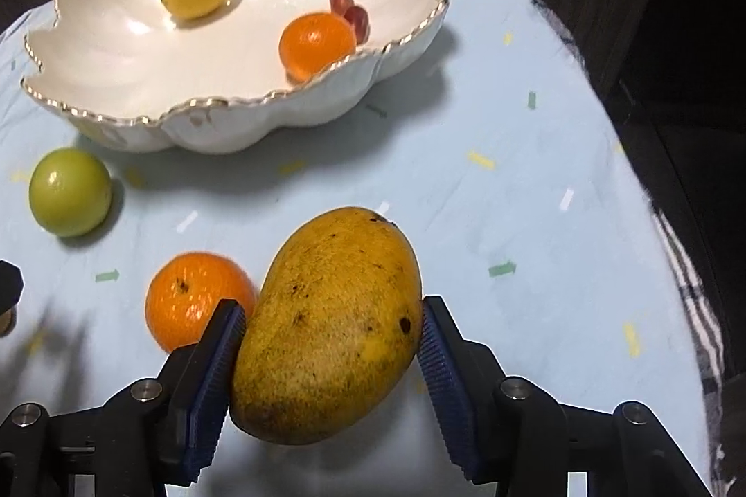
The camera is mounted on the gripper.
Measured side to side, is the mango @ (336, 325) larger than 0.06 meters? no
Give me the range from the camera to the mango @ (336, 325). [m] 0.097 meters
